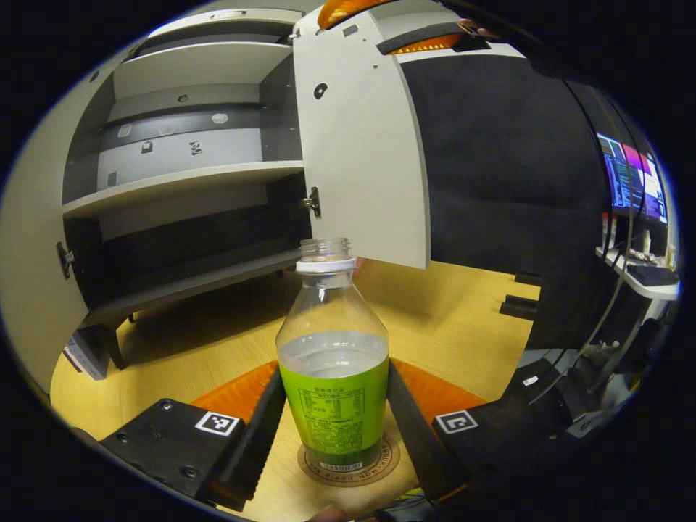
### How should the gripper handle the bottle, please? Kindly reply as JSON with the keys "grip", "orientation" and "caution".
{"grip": "gentle but firm, on both sides", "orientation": "keep upright", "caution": "avoid squeezing or tilting, as the liquid could spill"}

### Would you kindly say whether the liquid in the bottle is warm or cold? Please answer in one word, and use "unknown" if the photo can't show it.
Unknown

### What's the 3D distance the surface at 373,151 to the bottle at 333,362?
28.5 centimeters

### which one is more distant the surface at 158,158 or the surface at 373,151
the surface at 158,158

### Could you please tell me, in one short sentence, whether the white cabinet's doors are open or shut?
The white cabinet's doors are open.

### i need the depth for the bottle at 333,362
9.7 centimeters

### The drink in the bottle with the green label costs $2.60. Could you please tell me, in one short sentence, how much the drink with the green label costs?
The drink with the green label costs $2.60.

